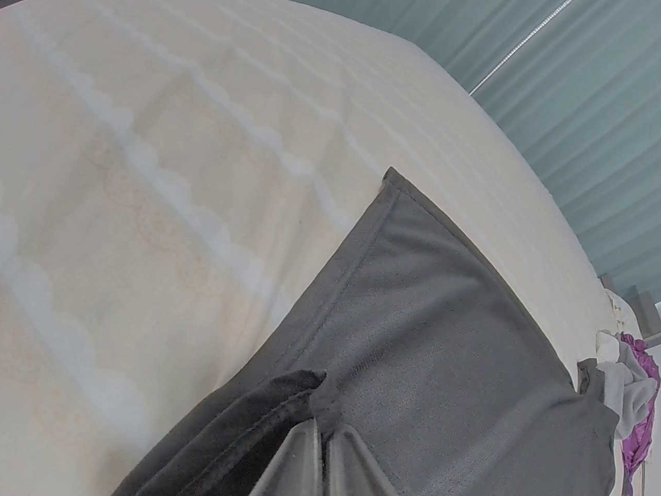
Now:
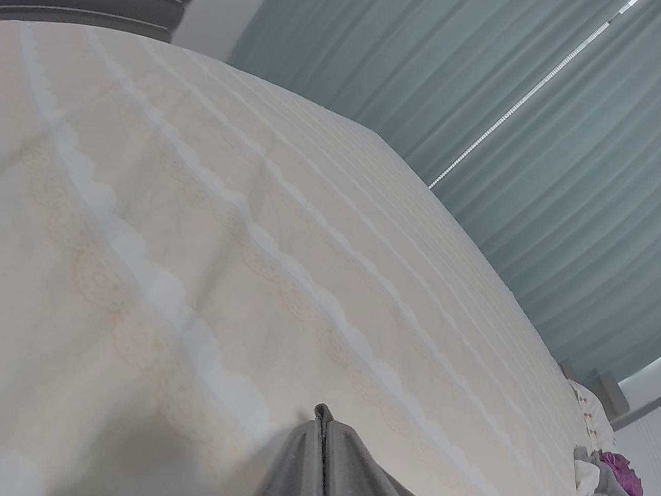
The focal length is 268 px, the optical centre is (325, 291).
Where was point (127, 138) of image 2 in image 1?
[271, 54]
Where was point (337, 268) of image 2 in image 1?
[400, 126]
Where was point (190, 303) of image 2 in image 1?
[339, 123]
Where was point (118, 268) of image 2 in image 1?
[306, 106]
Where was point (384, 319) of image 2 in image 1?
[431, 156]
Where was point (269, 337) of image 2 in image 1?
[374, 143]
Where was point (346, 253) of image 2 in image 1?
[404, 121]
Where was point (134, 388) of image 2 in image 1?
[329, 144]
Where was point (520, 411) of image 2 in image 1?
[542, 257]
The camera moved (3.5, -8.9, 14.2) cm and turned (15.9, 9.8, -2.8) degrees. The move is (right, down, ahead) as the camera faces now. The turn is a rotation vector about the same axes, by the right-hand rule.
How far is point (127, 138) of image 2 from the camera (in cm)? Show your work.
Match in image 1: (271, 54)
Lens distortion: too large to triangulate
Depth ≈ 13.0 cm
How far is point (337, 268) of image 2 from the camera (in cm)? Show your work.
Match in image 1: (400, 126)
Lens distortion: too large to triangulate
Depth ≈ 19.5 cm
